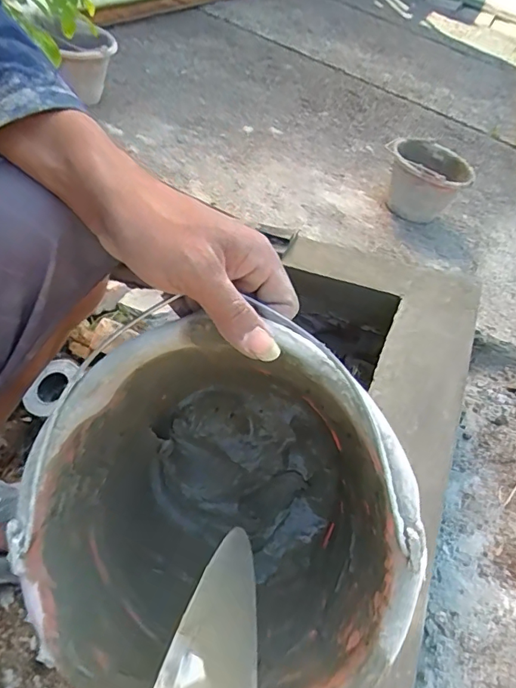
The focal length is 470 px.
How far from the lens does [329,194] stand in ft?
4.754

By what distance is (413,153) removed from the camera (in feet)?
4.822

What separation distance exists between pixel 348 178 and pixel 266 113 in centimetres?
47.0

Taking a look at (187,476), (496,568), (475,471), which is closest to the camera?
(187,476)

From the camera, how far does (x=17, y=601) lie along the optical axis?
47.8 cm

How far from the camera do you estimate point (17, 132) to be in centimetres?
26.0

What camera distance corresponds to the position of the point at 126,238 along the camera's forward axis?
0.243 metres

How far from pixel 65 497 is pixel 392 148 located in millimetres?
1388

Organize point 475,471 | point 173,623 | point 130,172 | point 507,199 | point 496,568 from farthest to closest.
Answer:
1. point 507,199
2. point 475,471
3. point 496,568
4. point 173,623
5. point 130,172

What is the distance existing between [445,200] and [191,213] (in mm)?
1299

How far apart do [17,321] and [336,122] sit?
1.866m

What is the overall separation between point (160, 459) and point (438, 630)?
23.44 inches

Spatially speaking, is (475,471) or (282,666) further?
(475,471)

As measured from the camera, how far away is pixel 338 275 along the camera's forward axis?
0.928 m

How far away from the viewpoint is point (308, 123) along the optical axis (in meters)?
1.795

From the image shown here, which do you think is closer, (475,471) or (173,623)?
(173,623)

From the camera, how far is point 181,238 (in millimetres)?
237

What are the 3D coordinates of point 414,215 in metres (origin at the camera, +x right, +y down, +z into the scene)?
(0.483, -0.396, 1.453)

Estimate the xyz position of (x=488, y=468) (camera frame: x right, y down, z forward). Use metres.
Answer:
(0.468, 0.251, 0.943)

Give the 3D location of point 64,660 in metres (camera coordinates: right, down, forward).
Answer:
(-0.113, 0.185, 0.276)

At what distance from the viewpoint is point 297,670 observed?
300mm

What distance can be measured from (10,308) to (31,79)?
0.128 m

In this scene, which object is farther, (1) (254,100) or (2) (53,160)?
(1) (254,100)
